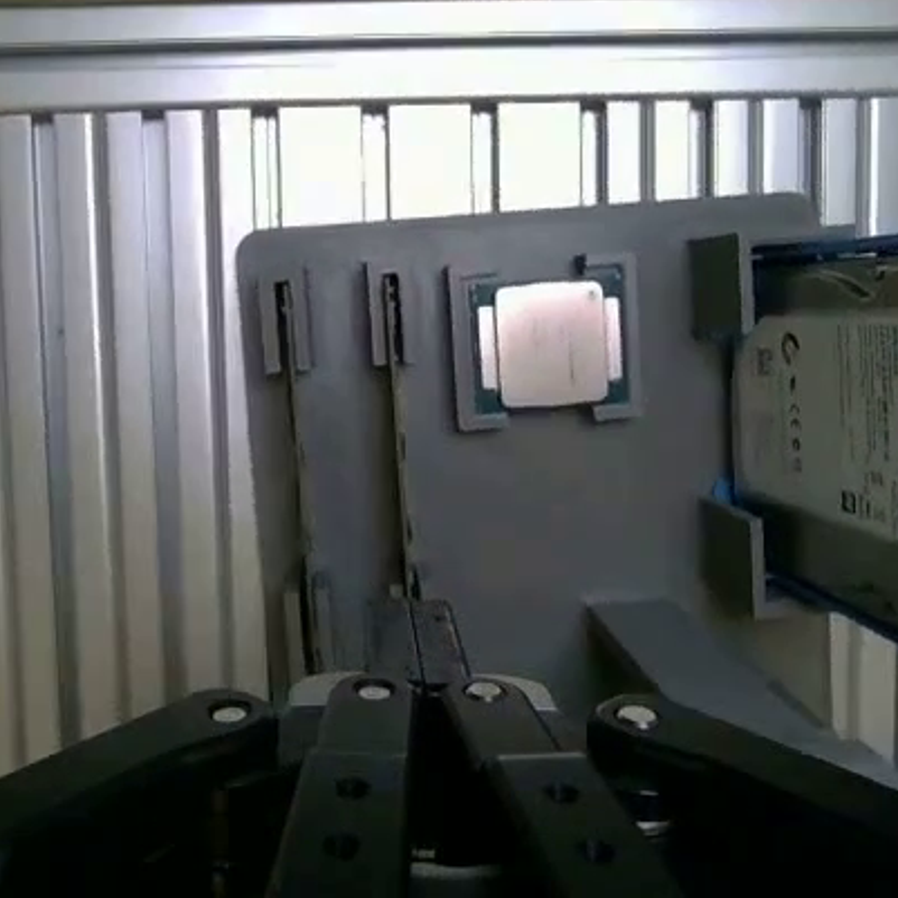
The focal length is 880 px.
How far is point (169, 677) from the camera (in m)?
0.328
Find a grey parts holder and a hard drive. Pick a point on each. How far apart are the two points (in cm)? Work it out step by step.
Grey parts holder: at (538, 516), depth ≈ 31.8 cm
Hard drive: at (896, 361), depth ≈ 22.2 cm
Gap across the image ≈ 8.8 cm
Depth gap = 31.8 - 22.2 = 9.6 cm
Straight-line distance = √(gap across the image² + depth gap²) = √(8.8² + 9.6²) = 13.0 cm
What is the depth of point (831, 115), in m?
0.320
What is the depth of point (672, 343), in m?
0.315
